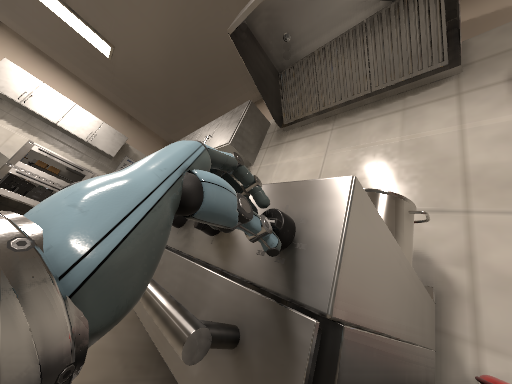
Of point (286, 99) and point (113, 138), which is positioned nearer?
point (286, 99)

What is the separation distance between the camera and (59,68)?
3.329 metres

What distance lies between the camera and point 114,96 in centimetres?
363.0

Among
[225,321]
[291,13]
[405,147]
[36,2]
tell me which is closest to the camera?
[225,321]

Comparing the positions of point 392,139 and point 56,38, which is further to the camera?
point 56,38

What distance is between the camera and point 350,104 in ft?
4.233

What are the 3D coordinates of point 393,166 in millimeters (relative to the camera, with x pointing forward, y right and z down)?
(929, 653, -121)

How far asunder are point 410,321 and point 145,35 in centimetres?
323.1

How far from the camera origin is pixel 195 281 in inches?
9.67

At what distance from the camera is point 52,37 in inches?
111.83

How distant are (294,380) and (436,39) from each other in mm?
1500

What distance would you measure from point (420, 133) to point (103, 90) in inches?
186.05

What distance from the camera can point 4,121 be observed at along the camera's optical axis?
290.0cm

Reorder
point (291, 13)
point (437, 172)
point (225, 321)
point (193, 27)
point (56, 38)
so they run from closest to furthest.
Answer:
point (225, 321) → point (437, 172) → point (291, 13) → point (193, 27) → point (56, 38)

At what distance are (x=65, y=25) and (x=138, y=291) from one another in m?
4.151

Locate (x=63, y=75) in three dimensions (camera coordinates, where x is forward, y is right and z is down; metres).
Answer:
(3.360, -3.309, -2.003)

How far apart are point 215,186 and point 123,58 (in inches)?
144.98

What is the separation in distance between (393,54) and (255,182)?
1.402 metres

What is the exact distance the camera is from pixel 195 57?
2311 mm

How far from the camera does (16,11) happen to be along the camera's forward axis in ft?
8.675

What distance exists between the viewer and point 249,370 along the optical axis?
0.485 feet

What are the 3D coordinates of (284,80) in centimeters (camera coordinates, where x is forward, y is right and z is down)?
(161.3, 23.5, -92.0)

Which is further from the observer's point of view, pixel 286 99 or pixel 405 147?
pixel 286 99
